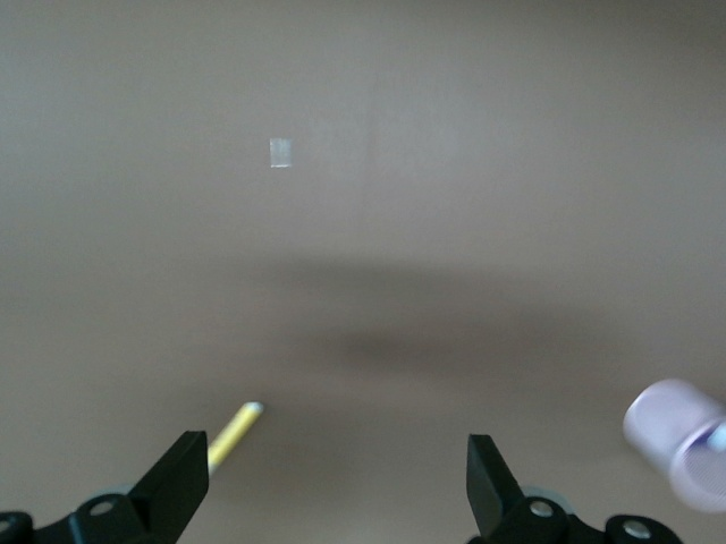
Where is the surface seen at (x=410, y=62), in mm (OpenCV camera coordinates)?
(45, -222, 454)

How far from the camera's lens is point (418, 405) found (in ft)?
1.73

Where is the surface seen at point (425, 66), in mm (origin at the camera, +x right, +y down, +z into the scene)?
(62, -219, 454)

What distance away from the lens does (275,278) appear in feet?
1.66

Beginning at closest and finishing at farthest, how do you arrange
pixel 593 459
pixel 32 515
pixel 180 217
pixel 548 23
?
pixel 548 23, pixel 180 217, pixel 593 459, pixel 32 515

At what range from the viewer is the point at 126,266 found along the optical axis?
51.0 cm

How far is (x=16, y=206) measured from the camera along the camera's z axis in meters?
0.50

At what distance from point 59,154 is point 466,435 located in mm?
572

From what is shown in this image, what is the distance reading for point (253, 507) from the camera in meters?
0.57

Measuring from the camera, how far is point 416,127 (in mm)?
466

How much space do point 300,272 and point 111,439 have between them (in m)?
0.33

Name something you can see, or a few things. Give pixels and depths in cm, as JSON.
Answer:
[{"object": "yellow pen", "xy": [236, 430], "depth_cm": 53.5}, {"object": "holder", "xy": [677, 436], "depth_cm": 44.2}]

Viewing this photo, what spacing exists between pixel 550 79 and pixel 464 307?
0.26 metres

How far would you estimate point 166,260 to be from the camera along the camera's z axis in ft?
1.66

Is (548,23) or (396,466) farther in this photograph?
(396,466)

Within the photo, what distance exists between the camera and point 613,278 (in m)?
0.49

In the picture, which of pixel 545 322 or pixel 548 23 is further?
pixel 545 322

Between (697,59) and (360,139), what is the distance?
1.145 ft
